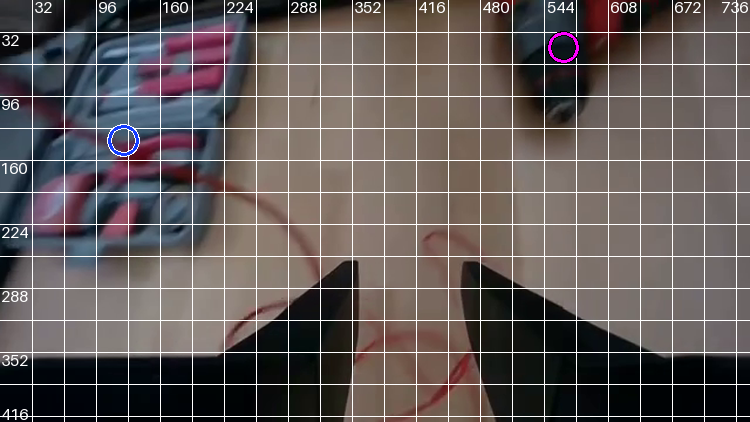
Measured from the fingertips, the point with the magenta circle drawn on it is 0.229 m away.
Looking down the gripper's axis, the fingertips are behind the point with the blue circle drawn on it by 0.279 m.
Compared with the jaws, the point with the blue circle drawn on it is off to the left.
